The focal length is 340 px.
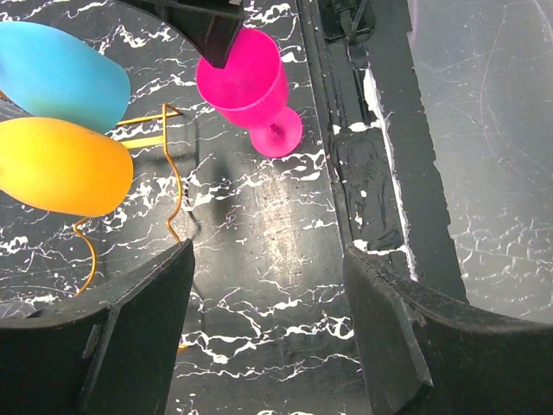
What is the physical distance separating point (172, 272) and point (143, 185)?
0.426m

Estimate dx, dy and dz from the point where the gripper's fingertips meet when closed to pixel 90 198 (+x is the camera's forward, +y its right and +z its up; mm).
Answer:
(137, -151, 29)

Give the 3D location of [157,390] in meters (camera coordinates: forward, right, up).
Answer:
(0.105, -0.035, -0.056)

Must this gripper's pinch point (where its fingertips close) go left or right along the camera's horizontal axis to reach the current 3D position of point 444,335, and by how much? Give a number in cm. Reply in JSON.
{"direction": "right", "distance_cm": 3.4}

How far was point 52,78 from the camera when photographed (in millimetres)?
266

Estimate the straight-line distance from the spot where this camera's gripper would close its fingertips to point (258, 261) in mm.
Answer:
310

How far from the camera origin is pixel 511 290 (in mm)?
382

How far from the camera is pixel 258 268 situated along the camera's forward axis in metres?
0.454

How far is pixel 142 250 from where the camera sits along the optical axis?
498mm

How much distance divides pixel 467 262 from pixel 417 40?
0.291 metres

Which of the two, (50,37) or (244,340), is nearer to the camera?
(50,37)

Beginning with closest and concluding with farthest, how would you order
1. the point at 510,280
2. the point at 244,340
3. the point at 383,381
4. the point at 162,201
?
the point at 383,381 < the point at 510,280 < the point at 244,340 < the point at 162,201

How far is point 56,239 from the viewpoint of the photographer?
537mm

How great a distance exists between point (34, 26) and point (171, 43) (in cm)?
29.5

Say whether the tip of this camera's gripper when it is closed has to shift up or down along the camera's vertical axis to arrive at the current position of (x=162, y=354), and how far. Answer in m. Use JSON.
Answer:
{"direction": "down", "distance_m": 0.028}

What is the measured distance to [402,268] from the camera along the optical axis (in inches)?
16.26

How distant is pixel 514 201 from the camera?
0.393 m

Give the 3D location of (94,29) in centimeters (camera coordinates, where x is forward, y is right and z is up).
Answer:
(57.1, -29.9, 30.7)

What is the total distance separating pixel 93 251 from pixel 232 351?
260 millimetres

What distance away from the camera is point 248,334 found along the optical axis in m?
0.446

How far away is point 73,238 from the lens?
0.529m

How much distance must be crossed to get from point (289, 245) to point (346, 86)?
0.228 metres

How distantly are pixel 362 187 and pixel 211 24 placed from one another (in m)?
0.260

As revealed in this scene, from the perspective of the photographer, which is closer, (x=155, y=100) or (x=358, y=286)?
(x=358, y=286)

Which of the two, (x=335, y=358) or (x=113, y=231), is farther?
(x=113, y=231)

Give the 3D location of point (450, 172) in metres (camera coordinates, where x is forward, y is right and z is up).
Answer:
(0.412, 0.221, 0.046)

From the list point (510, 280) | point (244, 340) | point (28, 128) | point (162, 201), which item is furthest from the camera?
point (162, 201)
